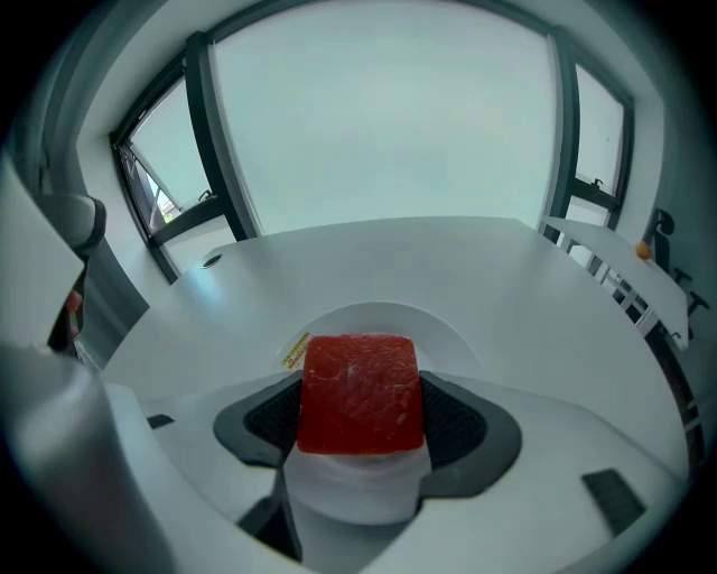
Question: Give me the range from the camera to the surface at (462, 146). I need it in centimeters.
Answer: 48.8

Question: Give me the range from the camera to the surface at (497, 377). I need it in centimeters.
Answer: 9.2

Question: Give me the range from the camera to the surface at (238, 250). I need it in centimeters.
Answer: 35.7

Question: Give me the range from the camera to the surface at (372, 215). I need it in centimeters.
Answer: 69.4

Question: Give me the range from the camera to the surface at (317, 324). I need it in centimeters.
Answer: 14.7

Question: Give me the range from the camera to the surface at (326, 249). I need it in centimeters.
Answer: 28.2

